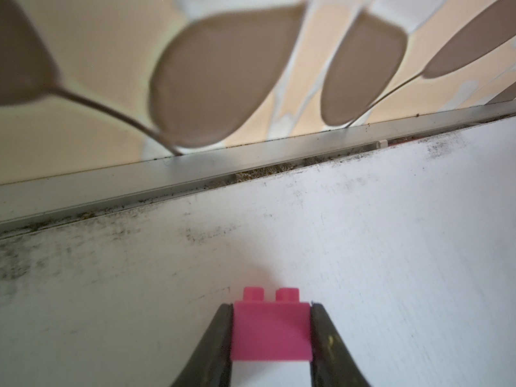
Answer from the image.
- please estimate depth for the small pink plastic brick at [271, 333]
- ~8.3 centimetres
